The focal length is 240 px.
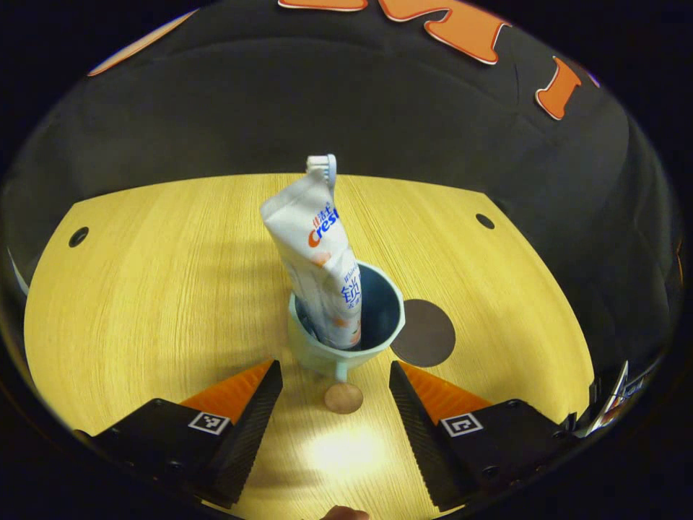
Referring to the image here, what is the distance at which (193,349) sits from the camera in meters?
0.184

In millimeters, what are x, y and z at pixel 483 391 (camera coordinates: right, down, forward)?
(175, 185, 207)

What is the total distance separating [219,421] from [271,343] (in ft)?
0.508

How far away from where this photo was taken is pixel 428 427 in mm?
68

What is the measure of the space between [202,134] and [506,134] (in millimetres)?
626

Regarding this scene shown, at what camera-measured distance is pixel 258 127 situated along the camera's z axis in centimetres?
30.5

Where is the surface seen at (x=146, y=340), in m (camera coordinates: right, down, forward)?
(-0.220, 0.101, 0.169)

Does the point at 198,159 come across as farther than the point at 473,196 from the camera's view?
No

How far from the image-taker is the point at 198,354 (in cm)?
18.1

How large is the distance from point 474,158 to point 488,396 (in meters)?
0.544

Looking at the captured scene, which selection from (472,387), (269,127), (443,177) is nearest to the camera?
(472,387)

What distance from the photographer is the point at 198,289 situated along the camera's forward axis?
9.02 inches

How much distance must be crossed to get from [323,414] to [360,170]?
1.577 ft

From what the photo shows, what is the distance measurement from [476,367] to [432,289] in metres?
0.136

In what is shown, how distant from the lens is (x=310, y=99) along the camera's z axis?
276 mm

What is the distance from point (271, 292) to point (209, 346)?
0.326 feet

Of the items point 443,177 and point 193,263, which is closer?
point 193,263

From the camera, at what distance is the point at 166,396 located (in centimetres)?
13.8

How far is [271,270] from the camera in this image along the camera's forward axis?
271 mm

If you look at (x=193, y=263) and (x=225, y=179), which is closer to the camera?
(x=193, y=263)

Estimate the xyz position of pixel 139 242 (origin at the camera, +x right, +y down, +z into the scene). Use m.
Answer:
(-0.311, -0.033, 0.243)

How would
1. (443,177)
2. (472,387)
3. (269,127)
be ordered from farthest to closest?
(443,177) → (269,127) → (472,387)

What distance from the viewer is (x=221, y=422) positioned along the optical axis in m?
0.060
